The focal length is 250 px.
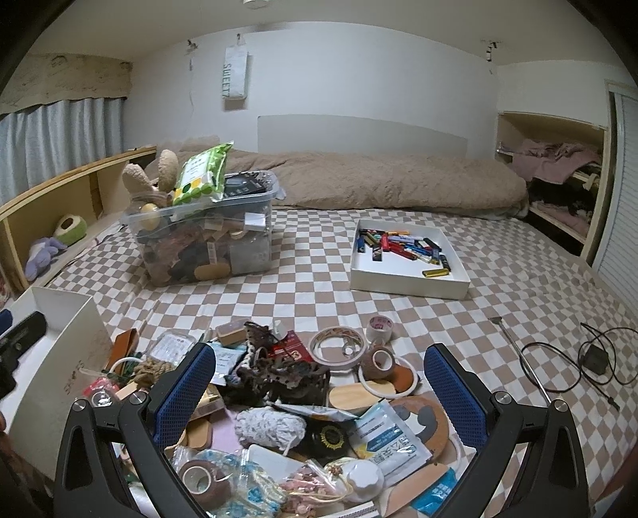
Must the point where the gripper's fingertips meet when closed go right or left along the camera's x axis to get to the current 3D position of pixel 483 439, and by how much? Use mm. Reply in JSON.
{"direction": "right", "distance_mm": 52}

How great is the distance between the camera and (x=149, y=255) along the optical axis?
1.575ft

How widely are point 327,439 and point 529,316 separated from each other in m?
0.518

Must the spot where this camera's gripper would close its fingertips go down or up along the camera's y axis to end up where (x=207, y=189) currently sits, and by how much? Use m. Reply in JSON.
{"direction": "up", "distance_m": 0.200}

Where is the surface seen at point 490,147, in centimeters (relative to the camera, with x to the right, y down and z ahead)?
(105.2, -79.0, 110.8)

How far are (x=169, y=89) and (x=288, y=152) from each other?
32.78 inches

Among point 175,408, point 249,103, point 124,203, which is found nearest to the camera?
point 175,408

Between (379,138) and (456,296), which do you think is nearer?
(456,296)

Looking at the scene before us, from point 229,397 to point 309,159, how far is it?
39.61 inches

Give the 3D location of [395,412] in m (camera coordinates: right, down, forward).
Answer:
(0.088, 0.163, 0.248)

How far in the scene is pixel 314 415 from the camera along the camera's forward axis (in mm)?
220

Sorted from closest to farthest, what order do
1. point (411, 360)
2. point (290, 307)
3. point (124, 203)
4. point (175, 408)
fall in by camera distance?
point (175, 408) < point (411, 360) < point (290, 307) < point (124, 203)

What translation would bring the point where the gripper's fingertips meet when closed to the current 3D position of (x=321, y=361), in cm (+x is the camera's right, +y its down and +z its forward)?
(-0.1, 9.1, 21.5)

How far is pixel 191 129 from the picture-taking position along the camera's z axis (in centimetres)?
102.3

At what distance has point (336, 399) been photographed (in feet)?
0.898

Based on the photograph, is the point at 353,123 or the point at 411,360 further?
the point at 353,123

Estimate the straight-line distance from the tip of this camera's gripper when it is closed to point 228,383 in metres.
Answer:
0.183

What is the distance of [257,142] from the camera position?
110.4 cm

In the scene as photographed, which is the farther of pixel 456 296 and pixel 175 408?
pixel 456 296

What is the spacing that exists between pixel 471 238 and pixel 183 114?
1.498m

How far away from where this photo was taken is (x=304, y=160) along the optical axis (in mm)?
1014

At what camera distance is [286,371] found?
0.797 ft

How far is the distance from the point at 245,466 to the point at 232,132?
1338mm

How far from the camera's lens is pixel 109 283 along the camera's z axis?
0.484m

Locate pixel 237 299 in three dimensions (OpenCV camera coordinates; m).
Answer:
(-0.172, 0.051, 0.484)

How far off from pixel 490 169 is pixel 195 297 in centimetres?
138.3

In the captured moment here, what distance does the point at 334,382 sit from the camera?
0.322 meters
